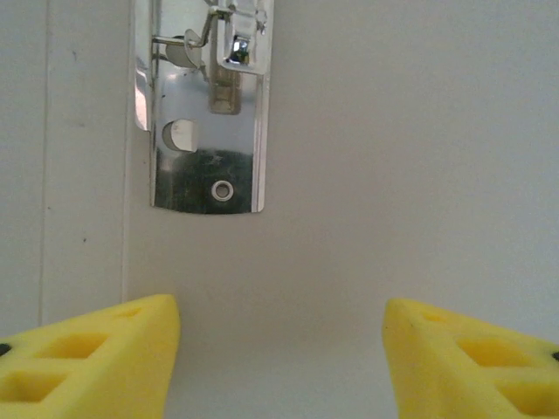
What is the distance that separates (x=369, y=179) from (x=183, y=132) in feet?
0.18

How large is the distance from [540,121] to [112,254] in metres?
0.14

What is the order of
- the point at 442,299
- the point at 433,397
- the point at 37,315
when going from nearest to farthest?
1. the point at 433,397
2. the point at 37,315
3. the point at 442,299

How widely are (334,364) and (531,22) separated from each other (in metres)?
0.13

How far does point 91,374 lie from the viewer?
56 mm

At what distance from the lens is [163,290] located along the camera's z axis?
92 millimetres

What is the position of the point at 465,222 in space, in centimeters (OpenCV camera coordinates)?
(6.1, 0.5, 11.0)

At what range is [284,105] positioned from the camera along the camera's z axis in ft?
0.32

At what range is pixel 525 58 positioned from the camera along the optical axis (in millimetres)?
114

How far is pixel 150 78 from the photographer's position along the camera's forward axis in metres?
0.09

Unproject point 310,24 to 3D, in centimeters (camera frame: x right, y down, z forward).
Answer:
(0.9, -5.3, 9.8)

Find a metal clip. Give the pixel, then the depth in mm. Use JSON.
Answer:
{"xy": [210, 114], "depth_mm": 93}

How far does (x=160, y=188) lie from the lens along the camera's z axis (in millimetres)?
91

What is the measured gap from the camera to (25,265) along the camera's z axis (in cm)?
8.5

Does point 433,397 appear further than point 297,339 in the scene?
No

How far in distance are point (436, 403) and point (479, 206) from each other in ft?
0.23

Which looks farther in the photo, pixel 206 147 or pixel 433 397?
pixel 206 147

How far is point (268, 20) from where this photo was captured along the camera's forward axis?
0.10m
